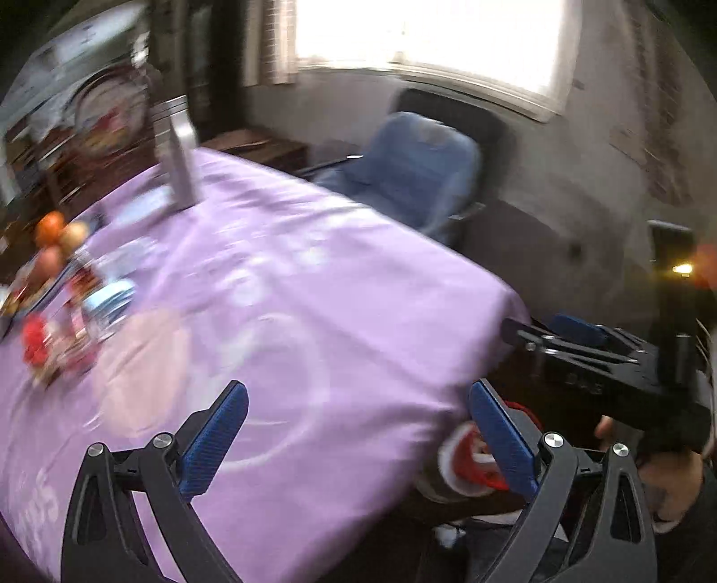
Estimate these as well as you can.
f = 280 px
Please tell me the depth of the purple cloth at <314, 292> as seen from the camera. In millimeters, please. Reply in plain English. 293 millimeters or so.
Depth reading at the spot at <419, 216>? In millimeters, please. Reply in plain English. It's about 844 millimeters away.
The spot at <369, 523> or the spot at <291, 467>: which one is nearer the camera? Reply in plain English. The spot at <369, 523> is the nearer one.
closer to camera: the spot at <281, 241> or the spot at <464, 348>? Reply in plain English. The spot at <464, 348>, by the look of it.
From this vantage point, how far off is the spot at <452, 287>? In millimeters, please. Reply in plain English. The spot at <452, 287> sits about 297 millimeters away.
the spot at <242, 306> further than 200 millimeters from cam Yes.
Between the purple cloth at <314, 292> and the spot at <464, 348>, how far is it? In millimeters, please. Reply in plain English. My estimate is 166 millimeters.
